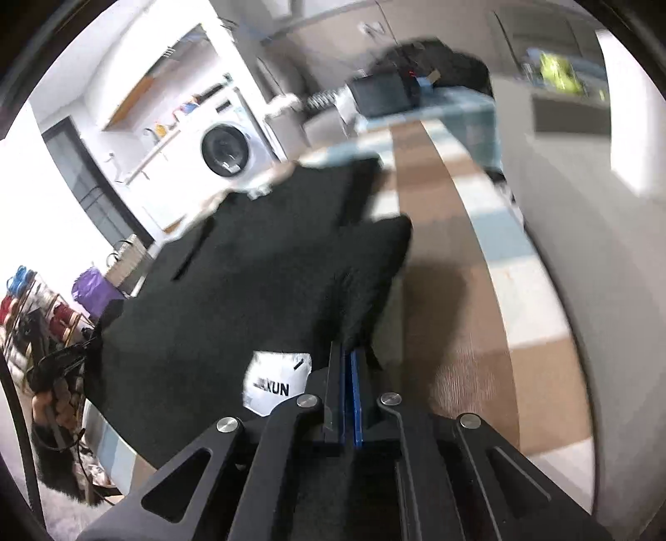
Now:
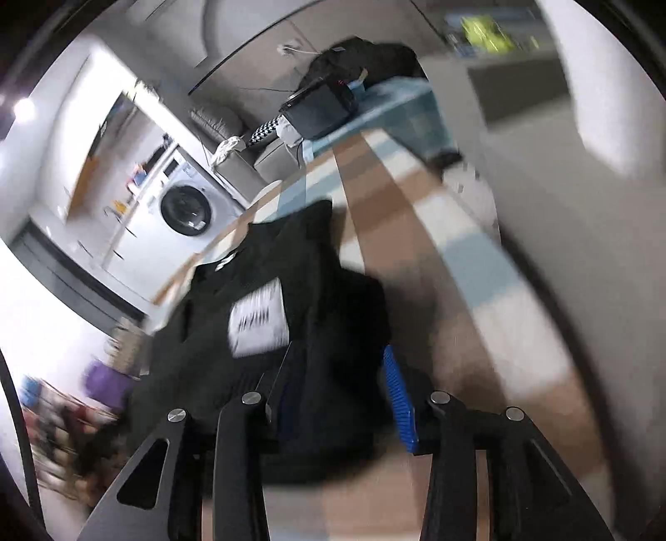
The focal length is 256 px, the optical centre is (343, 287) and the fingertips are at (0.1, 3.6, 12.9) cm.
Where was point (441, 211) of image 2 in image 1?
[478, 190]
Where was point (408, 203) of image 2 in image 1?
[450, 177]
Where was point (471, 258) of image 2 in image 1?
[496, 227]
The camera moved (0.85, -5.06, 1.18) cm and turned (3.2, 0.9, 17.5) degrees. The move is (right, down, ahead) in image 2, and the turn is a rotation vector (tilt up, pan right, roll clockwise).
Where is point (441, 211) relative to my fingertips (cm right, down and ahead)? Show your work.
Same point in image 1: (478, 190)
Lens distortion: too large to triangulate
Estimated depth ≈ 20.2 cm
Right of the camera ≈ 8.5 cm
Down from the camera ≈ -6.6 cm
From the fingertips = (right, down, depth) − fingertips = (8.5, -6.6, 20.2) − (0.1, 3.6, 12.9) = (8.4, -10.2, 7.3) cm
Is that point where the fingertips would close? no
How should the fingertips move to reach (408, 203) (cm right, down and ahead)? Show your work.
Same point in image 1: (450, 177)
Lens distortion: too large to triangulate
Estimated depth ≈ 23.2 cm
Right of the camera ≈ 6.3 cm
Down from the camera ≈ -8.1 cm
From the fingertips = (right, down, depth) − fingertips = (6.3, -8.1, 23.2) − (0.1, 3.6, 12.9) = (6.2, -11.7, 10.3) cm
Is that point where the fingertips would close? no
